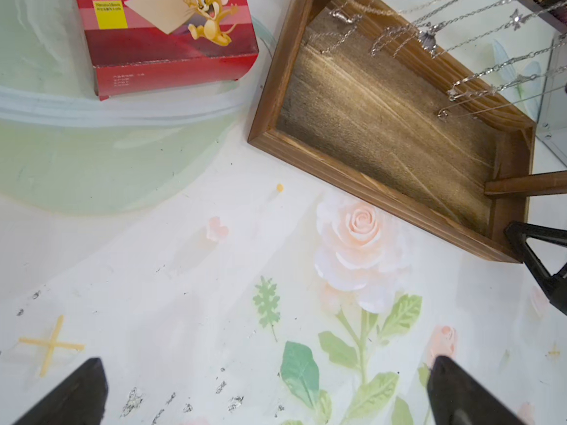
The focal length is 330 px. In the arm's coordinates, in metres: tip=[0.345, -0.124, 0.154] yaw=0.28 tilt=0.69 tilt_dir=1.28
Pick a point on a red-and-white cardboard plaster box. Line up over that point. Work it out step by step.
Red-and-white cardboard plaster box: at (162, 9)
Going straight down, the gripper lands at: (185, 288)
Offset right in the image ~ -0.023 m
Offset up in the image ~ 0.162 m
Image right, in the arm's axes = (cos(yaw), sin(yaw)) = (cos(0.28), sin(0.28)) = (0.961, 0.276)
Image up, in the arm's axes = (-sin(yaw), cos(yaw)) = (-0.276, 0.961)
Move = offset right * image right + offset up * image up = -0.023 * (0.961, 0.276) + 0.162 * (-0.276, 0.961) = (-0.067, 0.149) m
Target = tip + move = (0.345, -0.124) + (-0.067, 0.149) = (0.278, 0.025) m
Distance to move = sqrt((-0.067)**2 + 0.149**2) = 0.163 m
Lined up already (within 0.02 m)? 0.163 >= 0.02, so no
